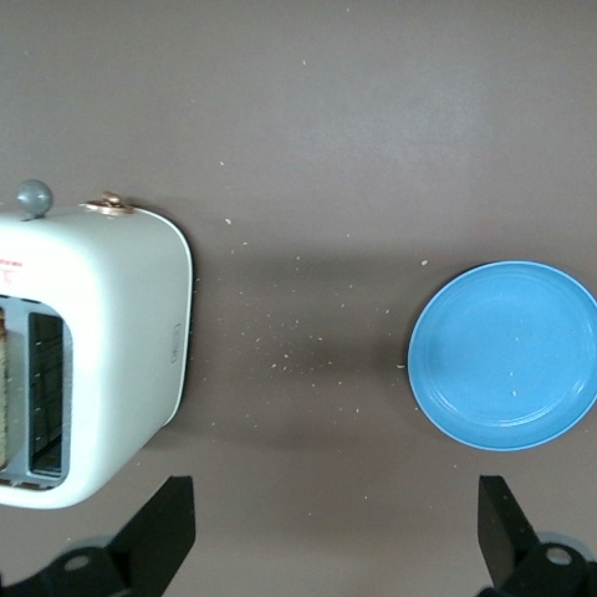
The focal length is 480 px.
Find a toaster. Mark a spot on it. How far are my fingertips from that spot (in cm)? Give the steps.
Where the fingertips would meet: pixel (338, 486), depth ~ 16.4 cm
Toaster: pixel (85, 348), depth ~ 33.3 cm
Forward = object depth - fingertip depth = 33.3 - 16.4 = 16.9 cm
Right of the fingertips ~ -18.7 cm
Down from the fingertips ~ -3.1 cm
Distance = sqrt(forward**2 + right**2 + down**2) = sqrt(16.9**2 + (-18.7)**2 + (-3.1)**2) = 25.4 cm
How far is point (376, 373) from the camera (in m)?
0.505
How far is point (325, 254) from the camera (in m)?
0.476
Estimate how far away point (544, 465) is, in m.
0.526
